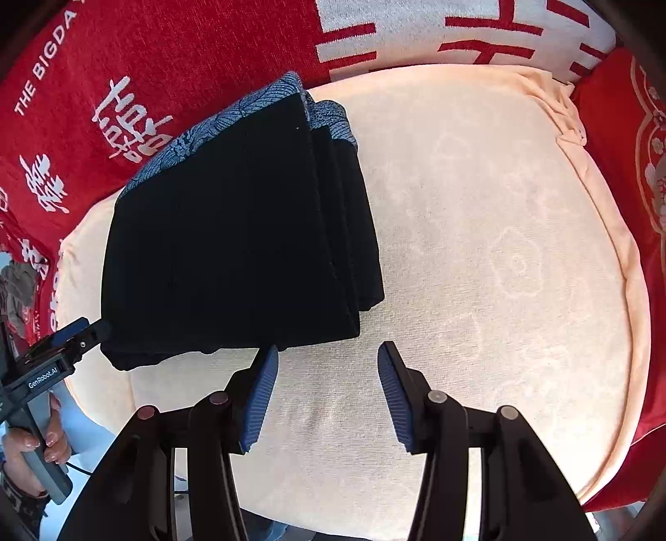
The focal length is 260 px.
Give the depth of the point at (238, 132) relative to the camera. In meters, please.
0.144 meters.
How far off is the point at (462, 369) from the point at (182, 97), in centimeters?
34.9 centimeters.
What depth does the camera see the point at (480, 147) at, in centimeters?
15.5 centimeters.
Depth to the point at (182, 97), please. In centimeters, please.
18.4 centimeters.
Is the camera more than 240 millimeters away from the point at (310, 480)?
No.
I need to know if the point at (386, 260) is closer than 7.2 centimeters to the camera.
No.
